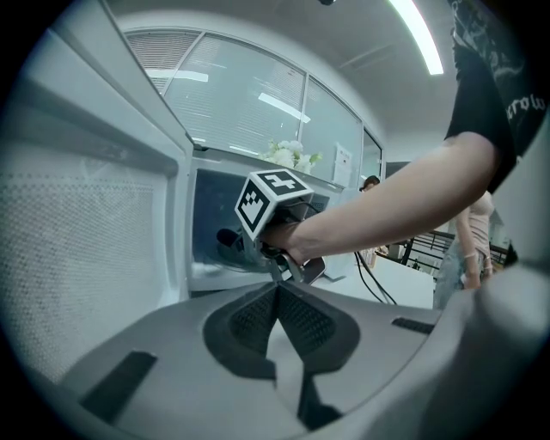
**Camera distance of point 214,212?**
It's about 42.3 cm away.

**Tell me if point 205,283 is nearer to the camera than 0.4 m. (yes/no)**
Yes

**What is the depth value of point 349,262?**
Its depth is about 33.2 cm.

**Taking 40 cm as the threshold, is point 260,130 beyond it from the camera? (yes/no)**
Yes

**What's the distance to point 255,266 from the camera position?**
Roughly 26.5 cm from the viewpoint.

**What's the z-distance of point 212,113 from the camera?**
Roughly 66.8 cm from the viewpoint.

